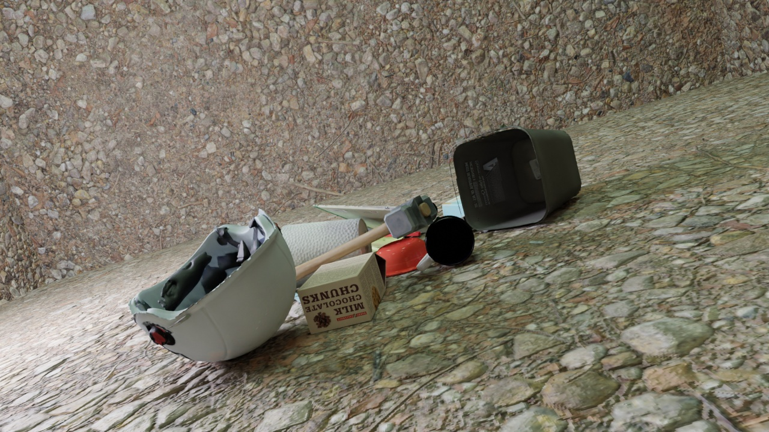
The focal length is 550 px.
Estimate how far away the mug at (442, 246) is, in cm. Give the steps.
Opposite edges: (424, 243), (474, 243)
True size ≈ 8.8 cm
Size in pixels = 474 - 424 = 50 px
Distance = focal length × true size / size in pixels = 550 × 8.8 / 50 = 96.8 cm
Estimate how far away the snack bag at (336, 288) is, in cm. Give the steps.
Opposite edges: (300, 304), (385, 282)
True size ≈ 14.2 cm
Size in pixels = √((385 - 300)² + (304 - 282)²) = 88 px
Distance = focal length × true size / size in pixels = 550 × 14.2 / 88 = 88.8 cm
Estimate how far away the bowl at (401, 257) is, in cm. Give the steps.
Opposite edges: (378, 255), (422, 239)
True size ≈ 9.0 cm
Size in pixels = √((422 - 378)² + (255 - 239)²) = 47 px
Distance = focal length × true size / size in pixels = 550 × 9.0 / 47 = 105.3 cm
